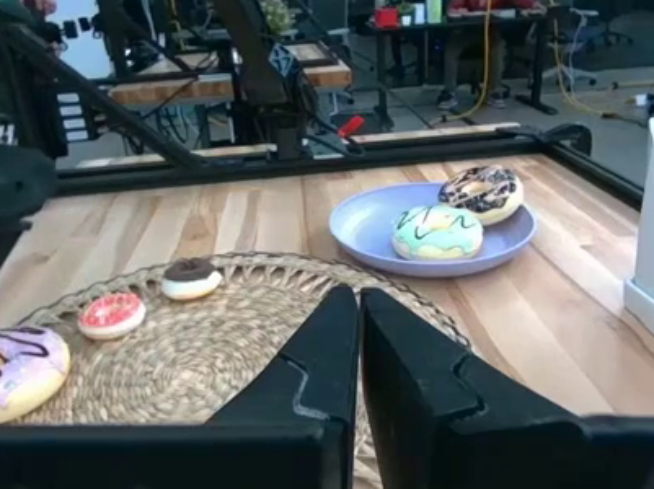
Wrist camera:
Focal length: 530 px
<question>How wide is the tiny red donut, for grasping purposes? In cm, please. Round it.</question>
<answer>5</answer>
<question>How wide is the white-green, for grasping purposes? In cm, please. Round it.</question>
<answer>8</answer>
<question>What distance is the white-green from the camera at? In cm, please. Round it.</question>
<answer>47</answer>
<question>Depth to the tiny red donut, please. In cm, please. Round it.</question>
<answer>40</answer>
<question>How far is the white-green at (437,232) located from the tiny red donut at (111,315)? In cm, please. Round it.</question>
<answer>28</answer>
